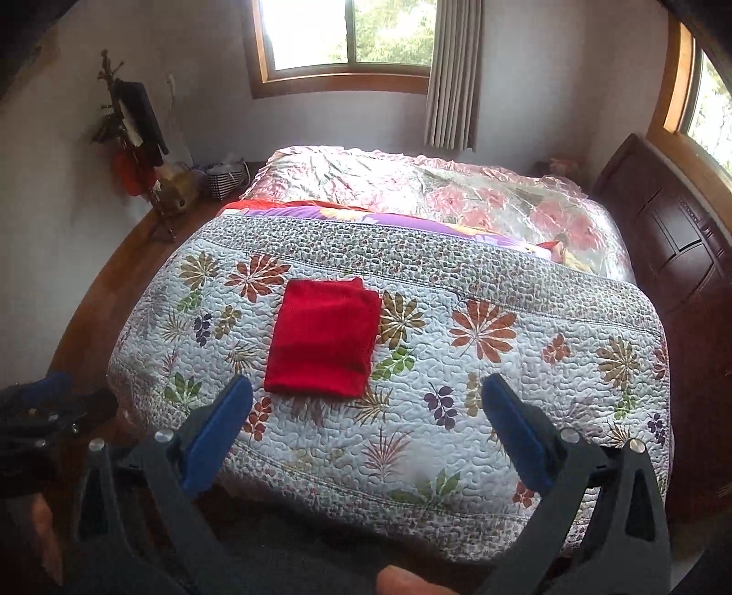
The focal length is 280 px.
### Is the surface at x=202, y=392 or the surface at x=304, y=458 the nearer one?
The surface at x=304, y=458 is closer.

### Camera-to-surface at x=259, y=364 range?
About 587 millimetres.

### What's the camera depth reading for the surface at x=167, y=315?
I'd estimate 651 millimetres.

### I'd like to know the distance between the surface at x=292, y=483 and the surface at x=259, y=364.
Straight line: 273 millimetres.

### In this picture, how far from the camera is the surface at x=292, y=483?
Roughly 450 millimetres.

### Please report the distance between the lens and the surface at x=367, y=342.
Close to 580 millimetres.

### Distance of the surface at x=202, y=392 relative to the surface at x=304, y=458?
It's about 296 millimetres.

